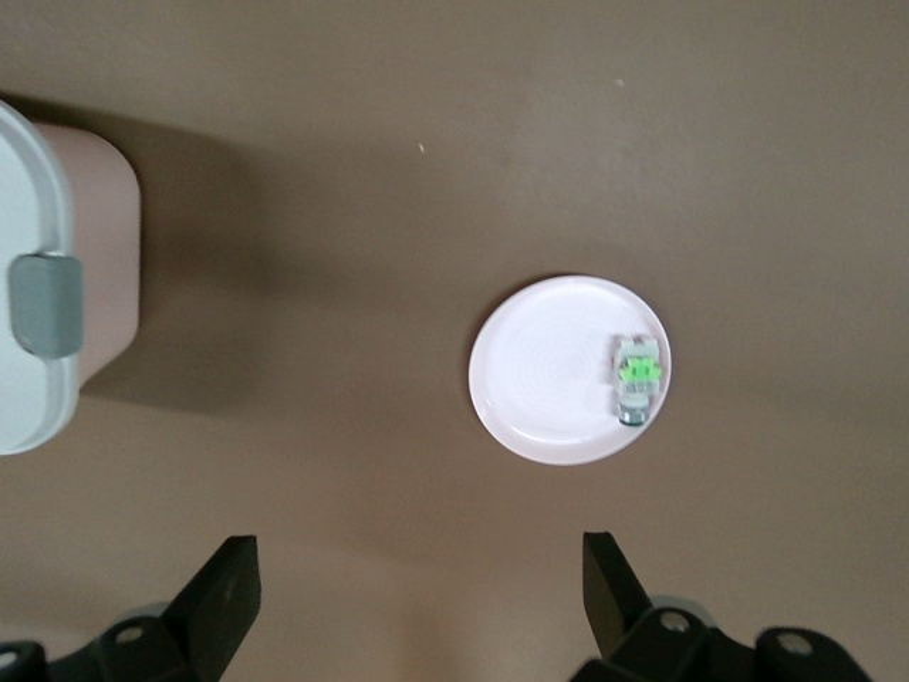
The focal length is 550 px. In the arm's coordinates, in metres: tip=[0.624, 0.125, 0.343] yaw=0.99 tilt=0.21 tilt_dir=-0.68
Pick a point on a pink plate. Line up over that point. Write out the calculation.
Pink plate: at (547, 385)
Spot straight below the gripper: (448, 286)
Offset right in the image ≈ 0.092 m
Offset up in the image ≈ -0.096 m
Image right, in the arm's axes = (cos(yaw), sin(yaw)) = (cos(0.99), sin(0.99)) = (0.549, 0.836)
Image up, in the arm's axes = (-sin(yaw), cos(yaw)) = (-0.836, 0.549)
Move = offset right × image right + offset up × image up = 0.092 × (0.549, 0.836) + (-0.096) × (-0.836, 0.549) = (0.131, 0.024) m
Goal = tip + move = (0.624, 0.125) + (0.131, 0.024) = (0.755, 0.149) m
Length of the move = √(0.131² + 0.024²) = 0.133 m
Lined up before moving (within 0.02 m)? 0.133 ≥ 0.02, so no
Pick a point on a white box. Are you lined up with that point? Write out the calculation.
White box: at (37, 212)
Spot straight below the gripper: (448, 286)
Offset right in the image ≈ -0.233 m
Offset up in the image ≈ 0.082 m
Image right, in the arm's axes = (cos(yaw), sin(yaw)) = (cos(0.99), sin(0.99)) = (0.549, 0.836)
Image up, in the arm's axes = (-sin(yaw), cos(yaw)) = (-0.836, 0.549)
Move = offset right × image right + offset up × image up = -0.233 × (0.549, 0.836) + 0.082 × (-0.836, 0.549) = (-0.196, -0.150) m
Goal = tip + move = (0.624, 0.125) + (-0.196, -0.150) = (0.428, -0.025) m
Length of the move = √((-0.196)² + (-0.150)²) = 0.247 m
Lined up (within 0.02 m)? 0.247 ≥ 0.02, so no
